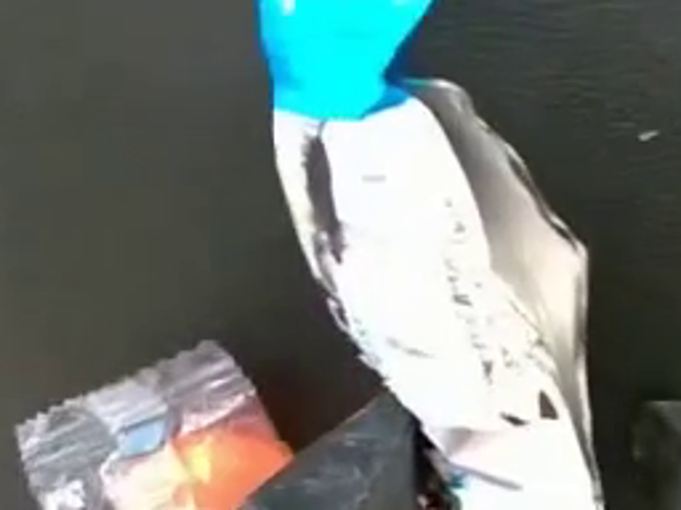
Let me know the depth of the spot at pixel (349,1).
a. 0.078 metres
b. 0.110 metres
a. 0.078 metres
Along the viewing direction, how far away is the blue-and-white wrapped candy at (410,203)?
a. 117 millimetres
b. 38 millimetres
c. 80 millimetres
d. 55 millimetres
c. 80 millimetres
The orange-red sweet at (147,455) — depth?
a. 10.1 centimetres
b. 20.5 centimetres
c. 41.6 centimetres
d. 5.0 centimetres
a. 10.1 centimetres
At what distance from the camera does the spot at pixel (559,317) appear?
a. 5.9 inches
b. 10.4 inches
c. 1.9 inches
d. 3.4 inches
d. 3.4 inches
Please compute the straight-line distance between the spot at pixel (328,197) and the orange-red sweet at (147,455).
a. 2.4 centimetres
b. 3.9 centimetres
b. 3.9 centimetres
